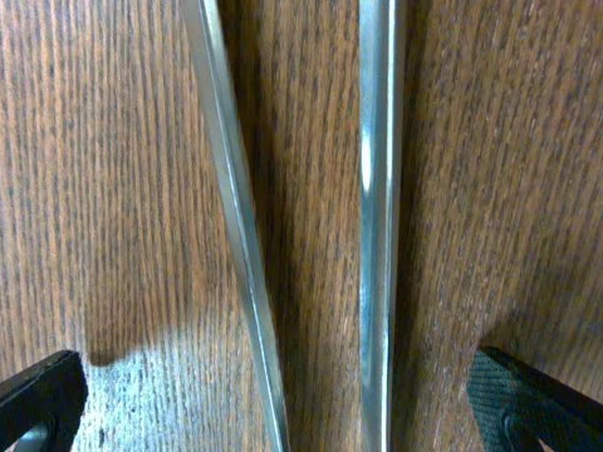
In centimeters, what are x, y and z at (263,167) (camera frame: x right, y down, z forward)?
(-0.8, -1.2, 8.5)

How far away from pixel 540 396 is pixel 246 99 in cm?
7.7

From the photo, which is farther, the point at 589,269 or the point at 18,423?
the point at 589,269

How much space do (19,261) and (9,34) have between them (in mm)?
49

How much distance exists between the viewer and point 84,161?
84 millimetres

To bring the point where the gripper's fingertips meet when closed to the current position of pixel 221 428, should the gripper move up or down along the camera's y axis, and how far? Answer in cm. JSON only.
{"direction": "down", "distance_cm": 1.9}

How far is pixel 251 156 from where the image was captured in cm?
8.4

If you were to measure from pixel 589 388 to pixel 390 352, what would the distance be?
5.1 centimetres

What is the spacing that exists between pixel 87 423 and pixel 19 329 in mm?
31

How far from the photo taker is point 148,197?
8.6cm

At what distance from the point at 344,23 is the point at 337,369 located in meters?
0.077

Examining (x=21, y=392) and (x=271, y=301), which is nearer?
(x=21, y=392)

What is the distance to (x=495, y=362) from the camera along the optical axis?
87 millimetres

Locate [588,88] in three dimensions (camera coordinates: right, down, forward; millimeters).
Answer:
(55, -27, 81)

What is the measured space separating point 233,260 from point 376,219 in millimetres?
33

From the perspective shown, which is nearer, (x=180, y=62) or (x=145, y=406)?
(x=180, y=62)

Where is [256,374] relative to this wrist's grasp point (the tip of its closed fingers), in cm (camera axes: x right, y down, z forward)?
(-0.5, 0.3, 0.5)

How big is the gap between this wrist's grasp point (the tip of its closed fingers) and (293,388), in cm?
1.0

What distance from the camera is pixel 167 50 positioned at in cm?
7.8

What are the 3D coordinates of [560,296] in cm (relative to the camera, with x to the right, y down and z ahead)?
(5.8, 1.6, 9.4)

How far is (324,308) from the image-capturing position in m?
0.095

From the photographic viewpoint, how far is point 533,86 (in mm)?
81

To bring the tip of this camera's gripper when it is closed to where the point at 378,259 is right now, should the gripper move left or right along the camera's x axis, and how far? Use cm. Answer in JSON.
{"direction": "right", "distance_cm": 2.3}

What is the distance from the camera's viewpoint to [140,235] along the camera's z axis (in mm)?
89

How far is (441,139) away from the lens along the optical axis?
83mm
